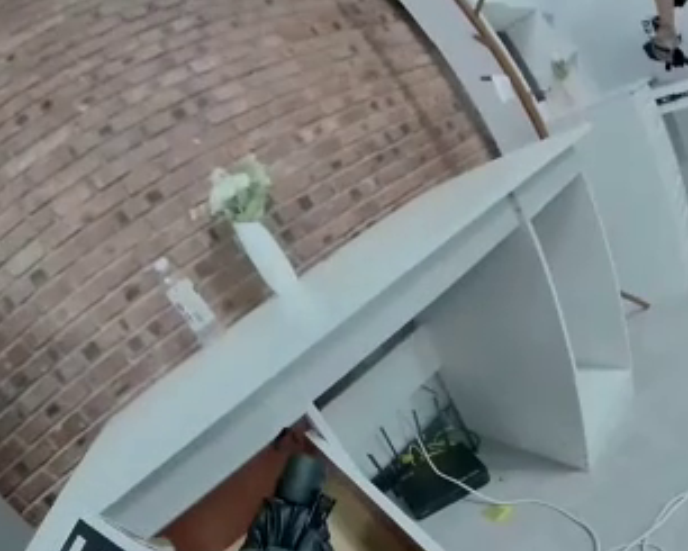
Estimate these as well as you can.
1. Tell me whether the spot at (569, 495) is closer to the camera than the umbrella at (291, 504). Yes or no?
no
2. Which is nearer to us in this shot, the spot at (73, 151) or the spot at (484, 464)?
I'd say the spot at (73, 151).
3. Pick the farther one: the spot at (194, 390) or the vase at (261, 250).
The vase at (261, 250) is farther.
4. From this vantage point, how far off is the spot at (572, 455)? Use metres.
Estimated at 0.731 metres.
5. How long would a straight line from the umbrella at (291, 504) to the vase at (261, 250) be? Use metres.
Estimated: 0.621 metres.
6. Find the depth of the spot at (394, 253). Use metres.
It's about 0.509 metres away.
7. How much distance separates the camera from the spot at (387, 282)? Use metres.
It's roughly 0.373 metres from the lens.
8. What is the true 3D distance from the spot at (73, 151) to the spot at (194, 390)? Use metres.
They're about 0.761 metres apart.
